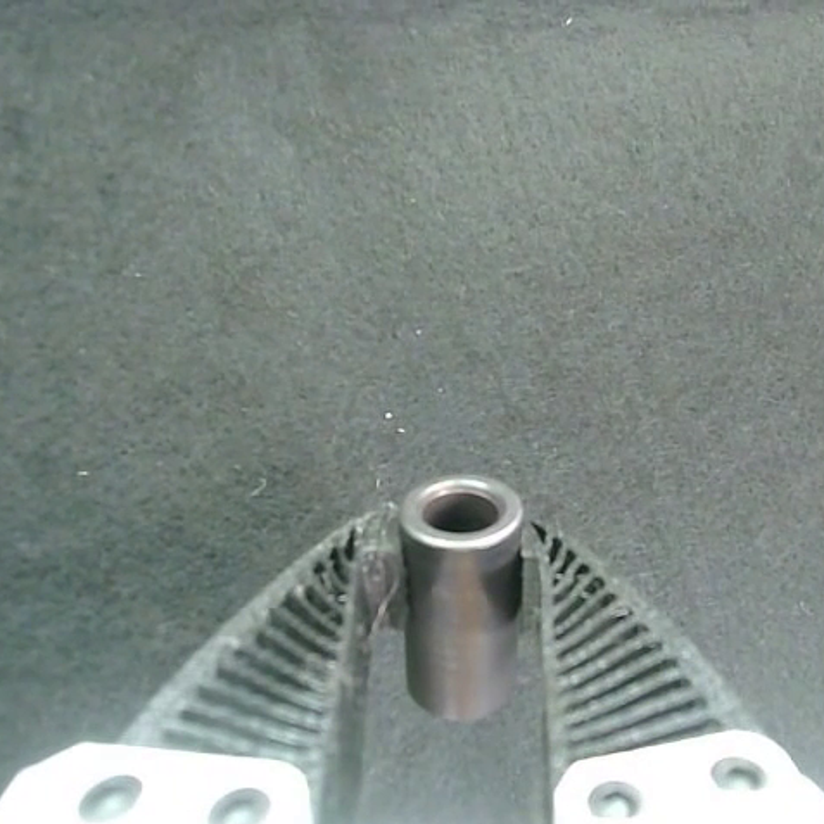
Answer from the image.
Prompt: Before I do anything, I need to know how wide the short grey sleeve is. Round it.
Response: 2 cm

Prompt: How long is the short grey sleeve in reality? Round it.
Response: 4 cm

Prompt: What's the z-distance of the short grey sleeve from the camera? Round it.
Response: 12 cm

